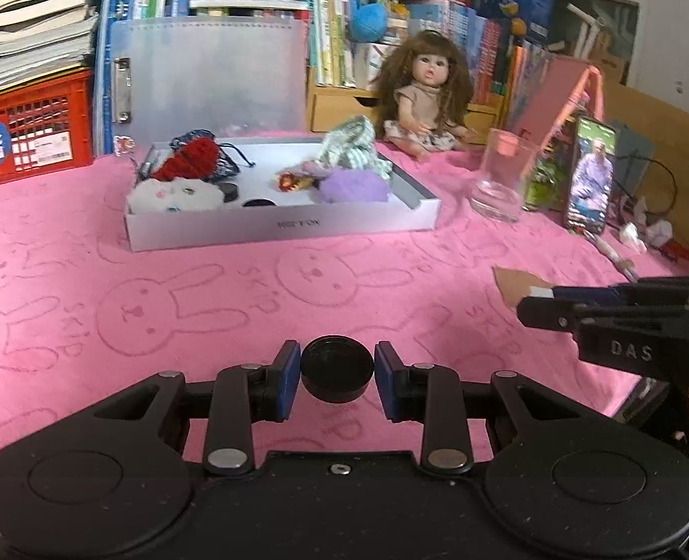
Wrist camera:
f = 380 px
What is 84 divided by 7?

12

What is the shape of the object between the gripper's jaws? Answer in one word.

Round

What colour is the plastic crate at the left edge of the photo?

Red-orange

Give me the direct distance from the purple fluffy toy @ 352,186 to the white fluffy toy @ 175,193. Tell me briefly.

Somewhere around 0.168 meters.

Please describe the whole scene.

A robot gripper is over a table covered with a pink cloth printed with rabbit outlines. A shallow box of soft, colourful items sits on the cloth, with a long-haired doll behind it and a glass and a phone to the right. Books and papers fill the background.

